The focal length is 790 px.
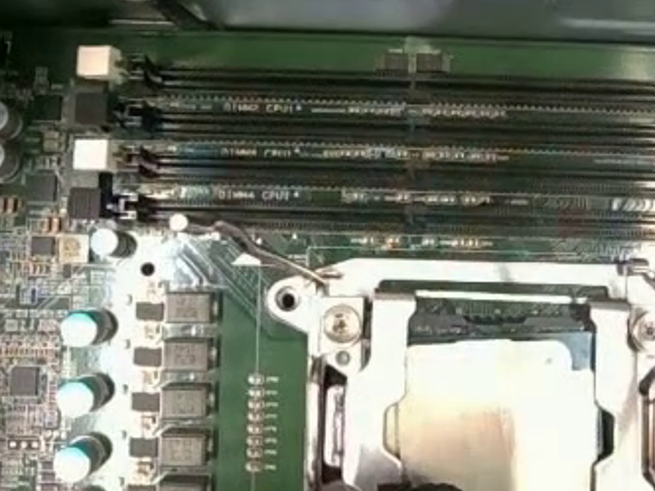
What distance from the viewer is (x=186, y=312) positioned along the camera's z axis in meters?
0.176

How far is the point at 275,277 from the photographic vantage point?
0.592ft

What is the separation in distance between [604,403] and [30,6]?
6.11 inches

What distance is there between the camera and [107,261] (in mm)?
181

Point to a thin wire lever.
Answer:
(281,261)

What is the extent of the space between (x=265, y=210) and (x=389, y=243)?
29 millimetres

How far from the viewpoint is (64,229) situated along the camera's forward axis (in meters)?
0.182

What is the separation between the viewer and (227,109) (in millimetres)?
181

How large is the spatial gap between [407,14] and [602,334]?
0.084 metres

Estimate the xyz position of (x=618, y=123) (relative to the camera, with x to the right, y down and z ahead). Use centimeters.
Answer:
(6.8, -2.9, 17.9)

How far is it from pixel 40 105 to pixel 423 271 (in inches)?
3.81

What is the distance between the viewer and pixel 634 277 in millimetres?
176

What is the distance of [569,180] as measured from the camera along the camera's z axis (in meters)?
0.179

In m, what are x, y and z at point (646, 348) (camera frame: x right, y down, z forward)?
(0.071, 0.023, 0.172)

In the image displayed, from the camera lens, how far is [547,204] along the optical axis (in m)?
0.179
